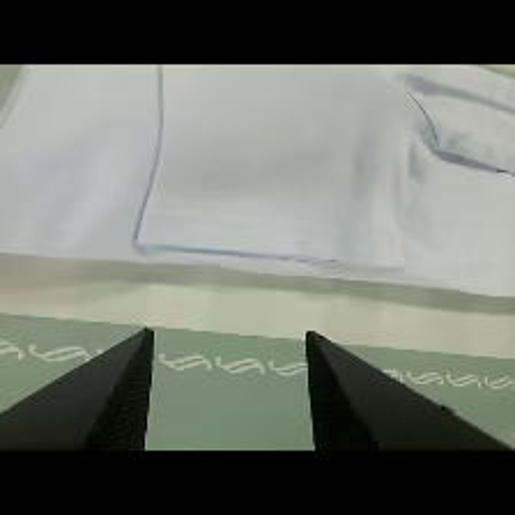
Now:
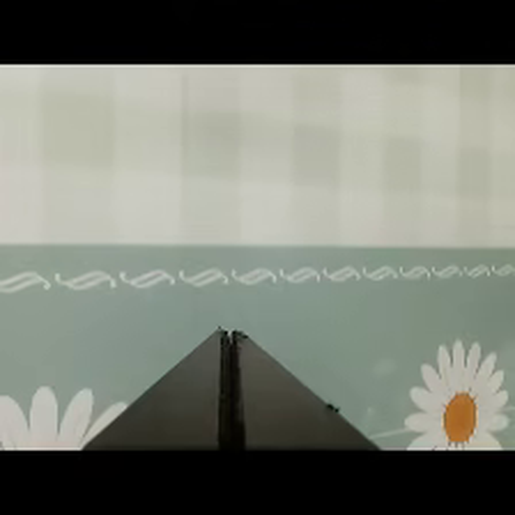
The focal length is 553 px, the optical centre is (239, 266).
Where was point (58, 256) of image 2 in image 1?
[227, 346]
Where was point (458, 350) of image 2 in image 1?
out of view
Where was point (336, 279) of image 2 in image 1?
[460, 389]
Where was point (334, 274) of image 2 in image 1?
[459, 384]
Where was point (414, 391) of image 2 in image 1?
out of view
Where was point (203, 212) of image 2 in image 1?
[350, 318]
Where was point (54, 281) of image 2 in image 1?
[220, 368]
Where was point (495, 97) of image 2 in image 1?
out of view
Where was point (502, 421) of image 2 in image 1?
out of view
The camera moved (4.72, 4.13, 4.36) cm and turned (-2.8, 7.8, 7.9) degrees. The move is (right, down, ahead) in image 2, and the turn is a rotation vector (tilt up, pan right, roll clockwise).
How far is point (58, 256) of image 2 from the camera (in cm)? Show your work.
In image 1: (227, 346)
Lens distortion: small
With the camera's turn undone = (227, 346) rotated by (2.8, -7.8, -7.9) degrees = (161, 325)
Parallax in x = 161 - 58 = 103 px
Pixels from centre = 161 - 239 = -78 px
Depth = (focal length * move right - pixels from centre * move ahead) / parallax = (553 * 4.72 - (-78) * 4.36) / 103 = (2610.16 - (-340.08)) / 103 = 2950.24 / 103 = 28.6 cm
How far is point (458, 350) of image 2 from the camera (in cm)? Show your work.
In image 1: out of view, so can't triangulate
Estimated depth ~ 43.5 cm
